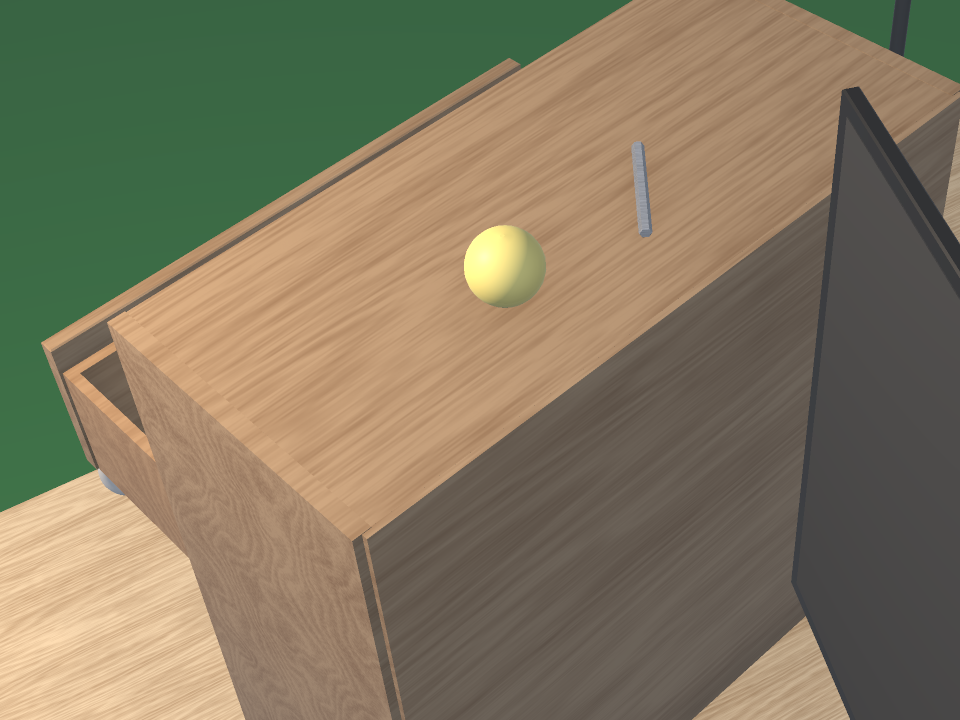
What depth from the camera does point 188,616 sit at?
45.54 inches

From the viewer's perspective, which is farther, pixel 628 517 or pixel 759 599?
pixel 759 599

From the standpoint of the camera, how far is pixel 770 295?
83.1 cm

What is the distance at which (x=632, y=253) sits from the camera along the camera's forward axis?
2.624ft

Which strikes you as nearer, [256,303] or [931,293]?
[931,293]

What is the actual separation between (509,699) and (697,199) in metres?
0.286

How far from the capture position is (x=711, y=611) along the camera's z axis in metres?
0.993

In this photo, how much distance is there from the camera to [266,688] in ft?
3.166

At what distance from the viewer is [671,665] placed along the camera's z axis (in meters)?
0.993

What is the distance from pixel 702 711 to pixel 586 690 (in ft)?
0.573

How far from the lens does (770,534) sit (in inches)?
39.19

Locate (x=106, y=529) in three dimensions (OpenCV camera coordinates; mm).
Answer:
(-286, 130, 1219)

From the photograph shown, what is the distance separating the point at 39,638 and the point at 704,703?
47.8 cm

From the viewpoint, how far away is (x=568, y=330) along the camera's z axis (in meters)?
0.766

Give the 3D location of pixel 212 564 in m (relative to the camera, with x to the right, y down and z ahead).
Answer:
(-0.151, 0.115, 0.899)

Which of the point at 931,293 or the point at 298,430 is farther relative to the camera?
the point at 298,430

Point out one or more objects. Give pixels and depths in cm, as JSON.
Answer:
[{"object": "ball", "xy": [505, 266], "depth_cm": 75.1}]

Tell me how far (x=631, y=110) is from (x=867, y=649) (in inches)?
12.44
